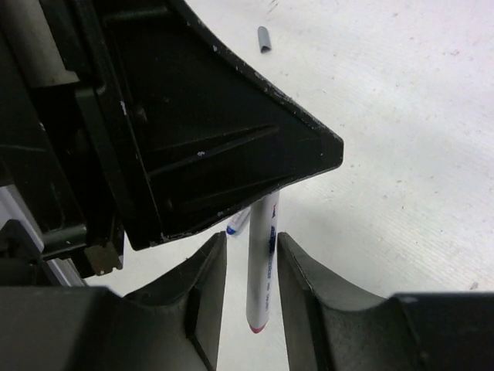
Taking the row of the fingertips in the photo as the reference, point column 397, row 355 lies below it.
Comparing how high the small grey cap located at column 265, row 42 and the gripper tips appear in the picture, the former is higher.
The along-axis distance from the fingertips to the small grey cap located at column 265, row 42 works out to 28 centimeters.
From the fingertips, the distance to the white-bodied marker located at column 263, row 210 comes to 2 centimeters.
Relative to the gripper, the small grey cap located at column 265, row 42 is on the right.
